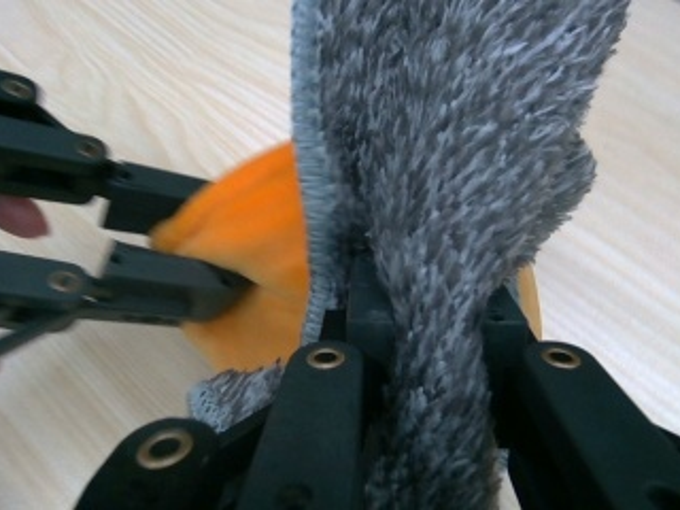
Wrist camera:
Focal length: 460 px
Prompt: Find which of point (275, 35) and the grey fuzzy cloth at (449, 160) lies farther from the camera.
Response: Point (275, 35) is further away.

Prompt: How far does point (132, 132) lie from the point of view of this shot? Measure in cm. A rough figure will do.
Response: Estimated at 28 cm.

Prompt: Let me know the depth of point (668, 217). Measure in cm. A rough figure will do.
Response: Looks like 25 cm.

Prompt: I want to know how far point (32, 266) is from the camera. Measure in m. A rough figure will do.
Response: Depth: 0.13 m.

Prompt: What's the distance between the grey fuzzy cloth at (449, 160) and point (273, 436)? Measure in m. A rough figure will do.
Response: It comes to 0.05 m.

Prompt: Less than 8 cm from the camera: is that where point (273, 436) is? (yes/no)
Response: Yes

